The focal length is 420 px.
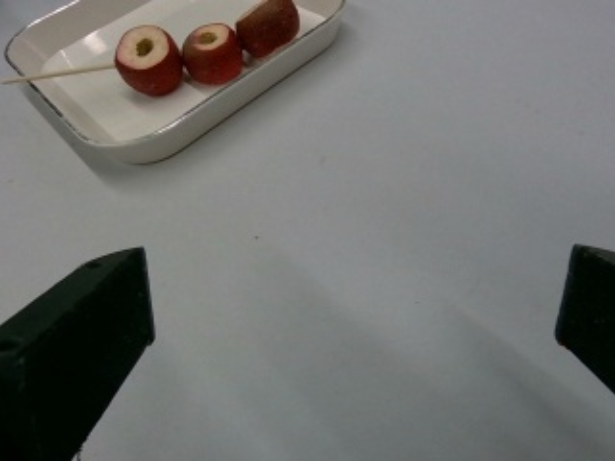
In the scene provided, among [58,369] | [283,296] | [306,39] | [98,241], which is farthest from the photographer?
[306,39]

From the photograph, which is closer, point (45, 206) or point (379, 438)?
point (379, 438)

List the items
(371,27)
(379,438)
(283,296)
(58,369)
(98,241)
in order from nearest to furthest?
(58,369), (379,438), (283,296), (98,241), (371,27)

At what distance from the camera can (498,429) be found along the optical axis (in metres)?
0.106

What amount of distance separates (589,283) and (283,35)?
176mm

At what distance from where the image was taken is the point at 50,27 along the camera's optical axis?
24.7 cm

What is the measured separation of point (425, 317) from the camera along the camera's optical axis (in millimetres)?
126

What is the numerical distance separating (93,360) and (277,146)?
0.413 ft

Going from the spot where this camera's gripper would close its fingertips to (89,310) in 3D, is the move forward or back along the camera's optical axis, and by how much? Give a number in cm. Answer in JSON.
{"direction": "back", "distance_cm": 4.2}

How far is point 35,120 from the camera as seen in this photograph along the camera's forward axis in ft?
0.718

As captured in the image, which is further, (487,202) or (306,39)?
(306,39)

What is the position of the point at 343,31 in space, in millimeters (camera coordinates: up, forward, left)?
(107, 224, -19)

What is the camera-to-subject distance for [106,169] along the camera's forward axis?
188 millimetres

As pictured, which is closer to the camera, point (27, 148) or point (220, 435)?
point (220, 435)

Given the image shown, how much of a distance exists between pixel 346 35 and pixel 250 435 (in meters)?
0.195

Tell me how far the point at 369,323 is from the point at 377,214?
4.2 centimetres

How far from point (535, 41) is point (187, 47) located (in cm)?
16.5

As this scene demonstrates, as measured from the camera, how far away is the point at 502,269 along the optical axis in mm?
132

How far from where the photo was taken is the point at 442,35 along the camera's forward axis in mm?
208

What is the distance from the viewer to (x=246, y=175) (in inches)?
6.82

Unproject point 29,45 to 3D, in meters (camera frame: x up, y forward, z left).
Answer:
(0.106, 0.240, 0.159)

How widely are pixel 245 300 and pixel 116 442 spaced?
2.14 inches

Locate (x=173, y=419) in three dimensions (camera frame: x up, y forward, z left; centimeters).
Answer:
(-5.5, 12.1, 3.8)

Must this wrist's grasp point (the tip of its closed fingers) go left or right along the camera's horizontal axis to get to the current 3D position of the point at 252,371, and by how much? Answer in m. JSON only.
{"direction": "left", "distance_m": 0.027}

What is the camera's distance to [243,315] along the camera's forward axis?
0.137 meters

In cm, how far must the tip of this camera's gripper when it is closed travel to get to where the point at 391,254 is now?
3.4

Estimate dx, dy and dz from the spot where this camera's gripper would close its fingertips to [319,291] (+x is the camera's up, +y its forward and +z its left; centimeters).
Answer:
(-1.3, 2.5, 0.7)
